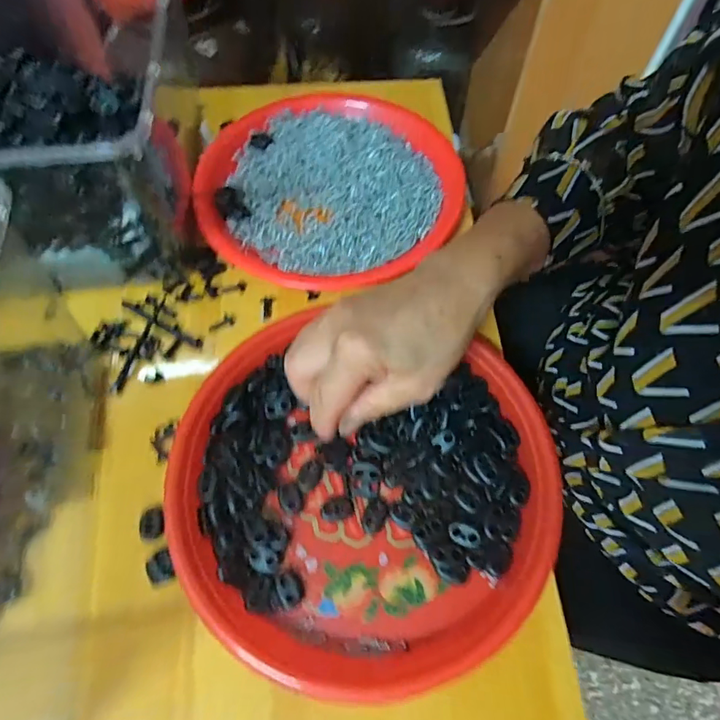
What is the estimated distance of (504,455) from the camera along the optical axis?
1.007ft

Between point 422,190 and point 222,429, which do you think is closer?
point 222,429

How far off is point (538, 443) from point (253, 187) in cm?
31.8

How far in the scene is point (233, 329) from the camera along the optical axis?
14.41 inches

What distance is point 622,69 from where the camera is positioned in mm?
680

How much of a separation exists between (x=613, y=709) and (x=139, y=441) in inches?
30.26

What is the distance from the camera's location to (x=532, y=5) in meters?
0.804

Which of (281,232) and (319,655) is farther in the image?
(281,232)

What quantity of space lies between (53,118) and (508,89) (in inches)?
34.61

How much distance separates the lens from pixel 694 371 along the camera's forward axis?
0.214 metres

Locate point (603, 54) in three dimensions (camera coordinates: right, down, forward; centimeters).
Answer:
(34.3, -43.0, 66.0)

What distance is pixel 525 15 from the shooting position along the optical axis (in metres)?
0.820

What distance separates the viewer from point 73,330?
14.30 inches

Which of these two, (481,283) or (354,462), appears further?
(354,462)

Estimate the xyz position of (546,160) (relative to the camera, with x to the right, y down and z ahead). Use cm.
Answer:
(12.3, -13.1, 30.9)

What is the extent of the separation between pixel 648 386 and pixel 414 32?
36.03 inches

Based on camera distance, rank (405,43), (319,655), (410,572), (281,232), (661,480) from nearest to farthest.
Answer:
(661,480)
(319,655)
(410,572)
(281,232)
(405,43)

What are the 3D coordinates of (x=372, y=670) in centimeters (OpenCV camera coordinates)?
(0.7, 16.7, 25.1)

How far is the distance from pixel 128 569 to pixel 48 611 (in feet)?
0.149

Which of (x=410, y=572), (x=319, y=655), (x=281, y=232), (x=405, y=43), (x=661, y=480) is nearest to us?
(x=661, y=480)

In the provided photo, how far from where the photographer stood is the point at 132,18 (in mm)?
909

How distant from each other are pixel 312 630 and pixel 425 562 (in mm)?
77

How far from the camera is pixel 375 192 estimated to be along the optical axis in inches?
16.04
